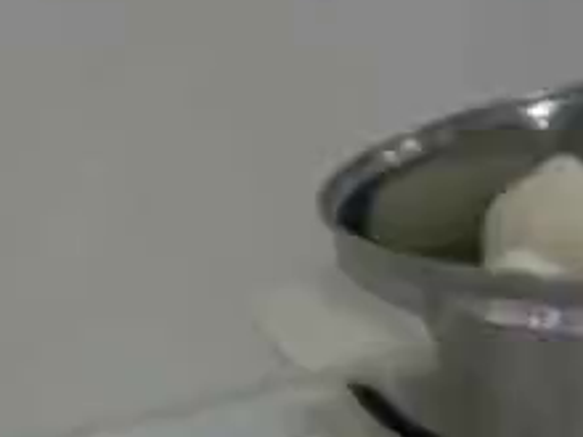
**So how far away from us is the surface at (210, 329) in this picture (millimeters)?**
689

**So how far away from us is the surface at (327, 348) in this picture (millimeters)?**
306

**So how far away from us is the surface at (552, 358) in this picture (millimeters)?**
273

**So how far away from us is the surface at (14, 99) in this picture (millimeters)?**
610

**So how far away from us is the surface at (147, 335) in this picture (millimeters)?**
678

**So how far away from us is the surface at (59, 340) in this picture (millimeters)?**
661

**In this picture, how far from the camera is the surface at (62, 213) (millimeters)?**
639

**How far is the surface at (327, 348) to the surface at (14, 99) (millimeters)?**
392

